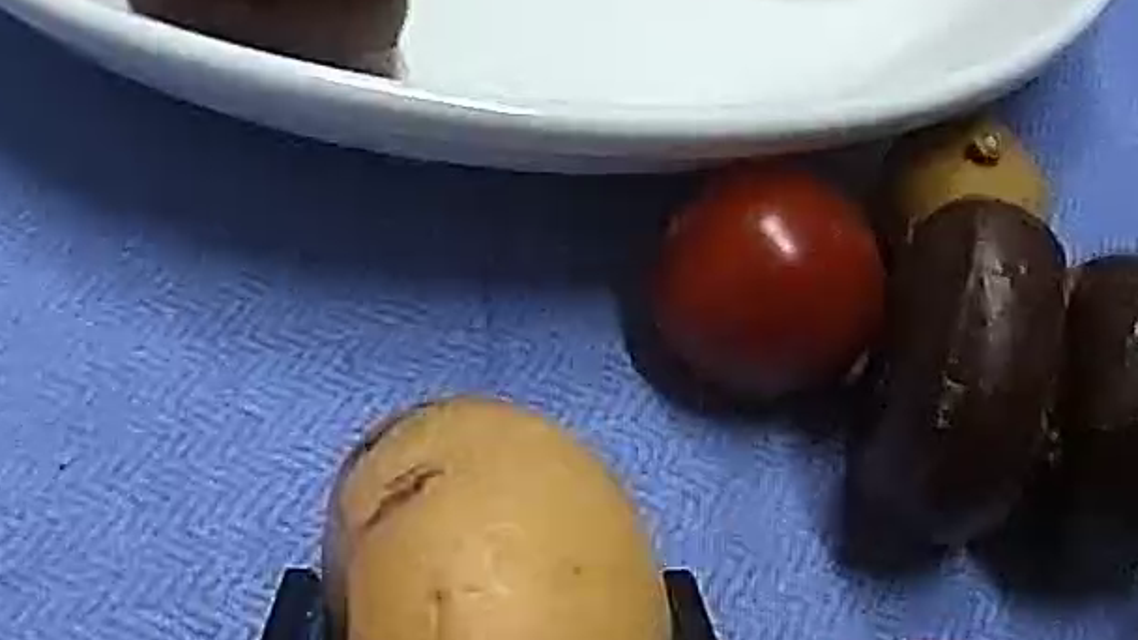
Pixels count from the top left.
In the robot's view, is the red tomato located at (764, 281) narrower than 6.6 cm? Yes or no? yes
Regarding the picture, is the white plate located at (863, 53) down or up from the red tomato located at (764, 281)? up
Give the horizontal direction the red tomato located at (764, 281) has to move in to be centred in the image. left
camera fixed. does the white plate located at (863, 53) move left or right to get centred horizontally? left
